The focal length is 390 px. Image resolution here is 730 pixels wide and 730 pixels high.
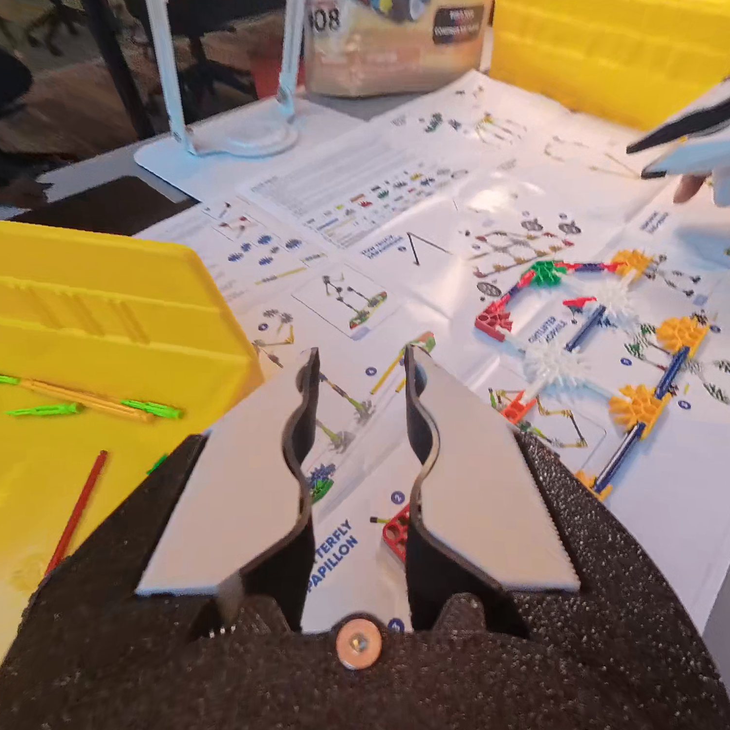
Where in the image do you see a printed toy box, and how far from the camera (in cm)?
(409, 12), 48.4 cm

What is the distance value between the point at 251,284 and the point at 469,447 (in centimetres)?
24.4

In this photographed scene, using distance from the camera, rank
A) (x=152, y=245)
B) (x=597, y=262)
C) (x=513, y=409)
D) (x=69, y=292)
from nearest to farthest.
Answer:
1. (x=152, y=245)
2. (x=69, y=292)
3. (x=513, y=409)
4. (x=597, y=262)

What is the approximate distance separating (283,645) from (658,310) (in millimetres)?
318

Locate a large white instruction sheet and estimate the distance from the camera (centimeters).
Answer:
(409, 210), 35.9 centimeters

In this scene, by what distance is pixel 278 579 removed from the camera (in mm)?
67

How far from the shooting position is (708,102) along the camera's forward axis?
0.279 m

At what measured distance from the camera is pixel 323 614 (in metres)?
0.157

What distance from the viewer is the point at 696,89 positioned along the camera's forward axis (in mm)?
395

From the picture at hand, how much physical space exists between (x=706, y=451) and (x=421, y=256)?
0.219 meters

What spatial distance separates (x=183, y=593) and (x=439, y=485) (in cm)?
4.9

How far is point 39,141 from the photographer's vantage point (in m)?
2.173

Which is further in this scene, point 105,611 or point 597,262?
point 597,262

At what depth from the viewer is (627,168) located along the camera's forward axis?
0.395 m

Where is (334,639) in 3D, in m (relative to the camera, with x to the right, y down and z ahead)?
(-0.004, 0.038, 0.051)

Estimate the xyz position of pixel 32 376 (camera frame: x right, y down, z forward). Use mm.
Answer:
(-193, 9, 232)

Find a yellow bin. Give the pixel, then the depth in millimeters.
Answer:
[53,332], 197 millimeters

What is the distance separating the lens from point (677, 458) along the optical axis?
201mm

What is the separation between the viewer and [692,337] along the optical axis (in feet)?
0.823

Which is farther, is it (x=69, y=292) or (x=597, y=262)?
(x=597, y=262)
